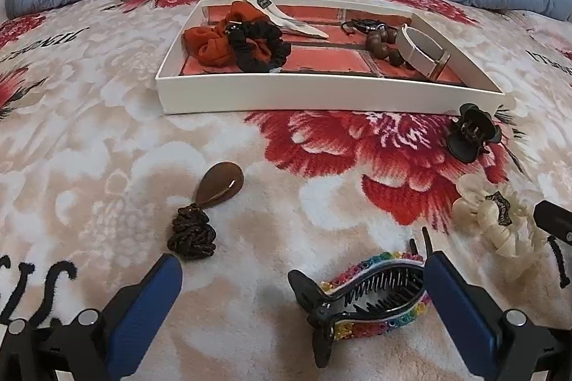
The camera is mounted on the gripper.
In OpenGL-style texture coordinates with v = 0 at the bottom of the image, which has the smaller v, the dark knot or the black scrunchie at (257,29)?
the dark knot

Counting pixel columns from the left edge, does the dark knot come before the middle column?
yes

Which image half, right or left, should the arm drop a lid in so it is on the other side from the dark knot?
right

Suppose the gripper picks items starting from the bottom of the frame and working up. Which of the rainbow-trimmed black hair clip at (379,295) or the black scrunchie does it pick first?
the rainbow-trimmed black hair clip

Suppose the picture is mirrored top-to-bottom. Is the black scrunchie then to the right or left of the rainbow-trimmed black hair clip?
left

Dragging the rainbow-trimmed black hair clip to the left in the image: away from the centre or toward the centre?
toward the centre

